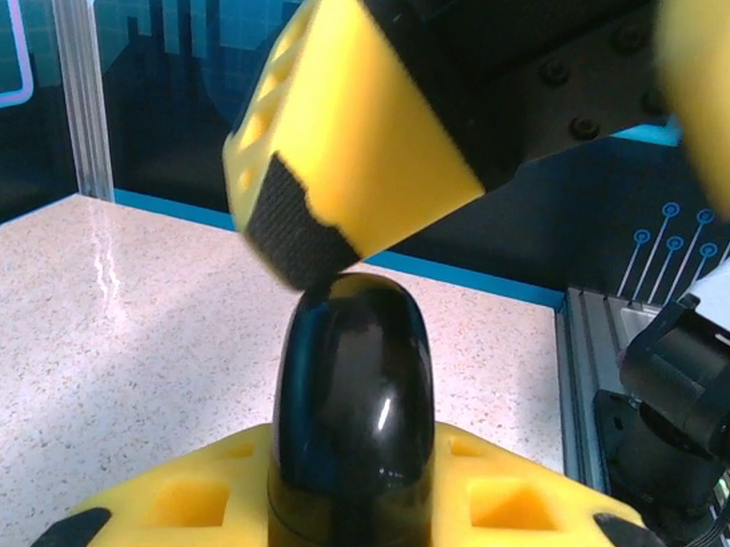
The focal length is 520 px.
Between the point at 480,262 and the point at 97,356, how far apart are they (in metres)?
0.48

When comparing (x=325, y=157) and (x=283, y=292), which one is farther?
(x=283, y=292)

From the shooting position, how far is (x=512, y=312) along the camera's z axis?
616 mm

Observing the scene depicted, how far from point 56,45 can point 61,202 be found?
221 mm

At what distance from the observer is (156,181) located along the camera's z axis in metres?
0.80

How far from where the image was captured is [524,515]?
6.7 centimetres

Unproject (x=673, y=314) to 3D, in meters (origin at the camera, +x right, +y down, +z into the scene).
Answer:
(0.200, 0.027, 0.344)

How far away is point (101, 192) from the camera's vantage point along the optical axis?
0.81 metres

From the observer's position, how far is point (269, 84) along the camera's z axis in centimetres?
10.1

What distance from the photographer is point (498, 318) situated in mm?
601

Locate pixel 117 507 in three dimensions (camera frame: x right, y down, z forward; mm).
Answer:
(-30, 28, 61)

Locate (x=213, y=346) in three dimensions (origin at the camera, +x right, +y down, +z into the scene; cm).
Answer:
(-14.6, 7.1, 49.6)

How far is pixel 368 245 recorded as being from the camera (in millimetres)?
92

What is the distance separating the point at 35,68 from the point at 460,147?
777mm

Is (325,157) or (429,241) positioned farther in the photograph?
(429,241)

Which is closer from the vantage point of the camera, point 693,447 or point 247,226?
point 247,226

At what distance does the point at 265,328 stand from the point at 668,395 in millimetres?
355

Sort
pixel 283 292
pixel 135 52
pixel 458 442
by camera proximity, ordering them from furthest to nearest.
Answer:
1. pixel 135 52
2. pixel 283 292
3. pixel 458 442

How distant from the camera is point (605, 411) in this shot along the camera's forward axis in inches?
18.48

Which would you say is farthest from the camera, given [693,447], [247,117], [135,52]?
[135,52]

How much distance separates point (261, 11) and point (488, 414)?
547mm

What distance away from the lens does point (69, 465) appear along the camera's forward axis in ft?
1.18

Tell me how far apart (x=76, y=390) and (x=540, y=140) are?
42.9 cm
